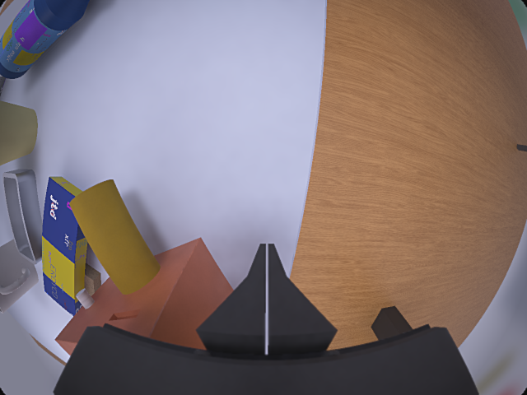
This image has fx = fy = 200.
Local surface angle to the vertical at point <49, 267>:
80°
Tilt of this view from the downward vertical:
15°
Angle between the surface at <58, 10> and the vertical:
14°
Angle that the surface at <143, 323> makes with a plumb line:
0°
